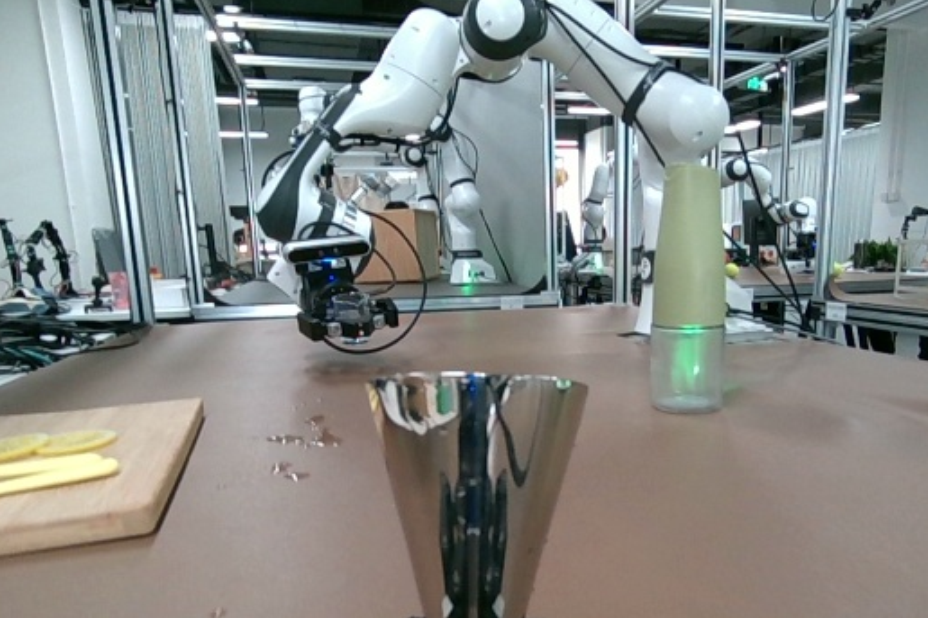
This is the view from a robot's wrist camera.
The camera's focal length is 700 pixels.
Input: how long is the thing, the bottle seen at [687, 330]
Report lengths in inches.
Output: 9.1 in
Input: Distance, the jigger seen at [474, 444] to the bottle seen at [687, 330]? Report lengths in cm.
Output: 57.7 cm
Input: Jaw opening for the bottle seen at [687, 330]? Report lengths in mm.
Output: 64 mm
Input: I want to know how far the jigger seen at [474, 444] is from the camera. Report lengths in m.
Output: 0.115 m
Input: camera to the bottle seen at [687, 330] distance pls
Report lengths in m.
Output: 0.663 m
